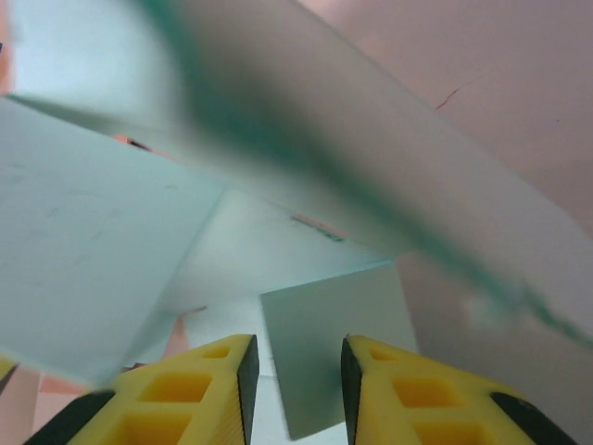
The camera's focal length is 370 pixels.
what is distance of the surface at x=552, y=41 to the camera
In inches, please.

4.8 inches

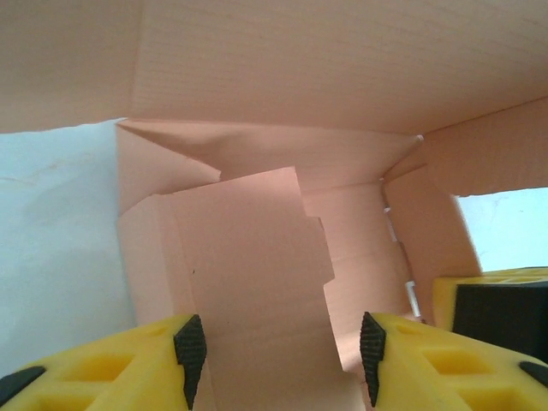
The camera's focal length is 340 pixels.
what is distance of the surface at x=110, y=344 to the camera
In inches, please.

2.9 inches

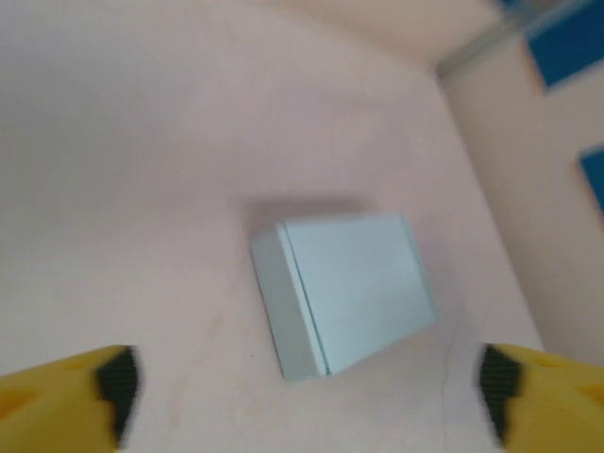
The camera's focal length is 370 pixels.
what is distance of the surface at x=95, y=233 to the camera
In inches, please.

8.4 inches

